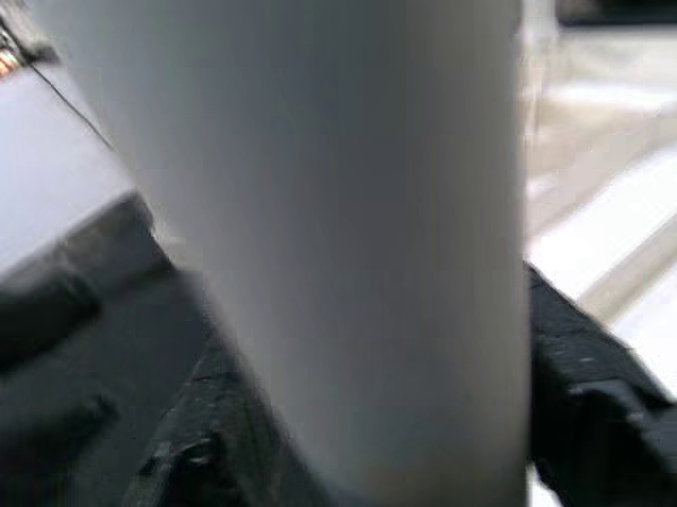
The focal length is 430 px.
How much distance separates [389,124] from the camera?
0.04m

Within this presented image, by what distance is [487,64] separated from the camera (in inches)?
1.69

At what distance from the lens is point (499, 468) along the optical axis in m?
0.06

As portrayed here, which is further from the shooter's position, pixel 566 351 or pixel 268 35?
pixel 566 351

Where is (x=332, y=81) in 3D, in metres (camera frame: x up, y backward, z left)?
(0.015, -0.038, 0.001)

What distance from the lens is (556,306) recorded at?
0.07 meters

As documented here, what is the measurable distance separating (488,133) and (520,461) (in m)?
0.05

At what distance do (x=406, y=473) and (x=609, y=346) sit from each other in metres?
0.04

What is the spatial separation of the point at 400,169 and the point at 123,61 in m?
0.03

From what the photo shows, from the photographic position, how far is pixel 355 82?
0.127 ft

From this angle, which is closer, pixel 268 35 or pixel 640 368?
pixel 268 35

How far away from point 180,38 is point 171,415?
0.171 feet

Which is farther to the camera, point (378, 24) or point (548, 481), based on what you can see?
point (548, 481)

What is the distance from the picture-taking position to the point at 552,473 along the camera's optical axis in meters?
0.06

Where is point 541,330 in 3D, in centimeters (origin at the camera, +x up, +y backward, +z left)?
(-1.2, -6.6, -3.1)

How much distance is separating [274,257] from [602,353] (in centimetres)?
4.9

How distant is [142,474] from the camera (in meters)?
0.06

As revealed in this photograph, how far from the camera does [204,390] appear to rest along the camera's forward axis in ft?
0.21

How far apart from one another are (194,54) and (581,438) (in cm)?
6.7

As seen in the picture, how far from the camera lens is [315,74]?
38 millimetres

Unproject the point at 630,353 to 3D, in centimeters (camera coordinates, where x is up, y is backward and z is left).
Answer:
(-1.5, -6.2, -4.2)
